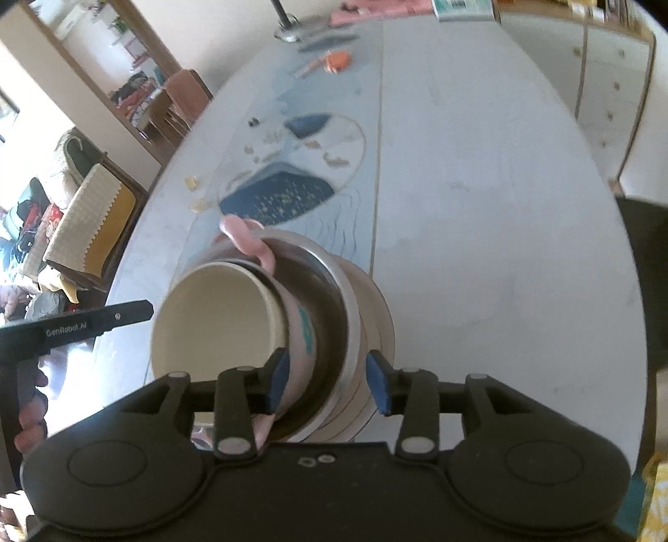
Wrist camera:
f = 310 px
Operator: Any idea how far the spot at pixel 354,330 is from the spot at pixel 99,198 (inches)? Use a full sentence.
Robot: The spot at pixel 354,330 and the spot at pixel 99,198 are 79.5 in apart.
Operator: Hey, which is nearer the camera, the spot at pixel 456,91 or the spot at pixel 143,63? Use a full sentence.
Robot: Looking at the spot at pixel 456,91 and the spot at pixel 143,63, the camera sits closer to the spot at pixel 456,91.
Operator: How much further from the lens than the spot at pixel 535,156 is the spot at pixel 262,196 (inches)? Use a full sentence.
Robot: The camera's distance to the spot at pixel 262,196 is greater than its distance to the spot at pixel 535,156 by 4.9 in.
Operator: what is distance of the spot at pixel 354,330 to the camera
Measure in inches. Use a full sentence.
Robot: The z-distance from the camera to the spot at pixel 354,330 is 8.2 in.
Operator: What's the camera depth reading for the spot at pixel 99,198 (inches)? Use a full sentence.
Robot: The photo places the spot at pixel 99,198 at a depth of 58.9 in.
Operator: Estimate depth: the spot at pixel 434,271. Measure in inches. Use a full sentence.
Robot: From the lens, the spot at pixel 434,271 is about 11.3 in away.
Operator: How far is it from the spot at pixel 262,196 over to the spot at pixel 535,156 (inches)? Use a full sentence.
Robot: The direct distance between the spot at pixel 262,196 and the spot at pixel 535,156 works out to 14.6 in.
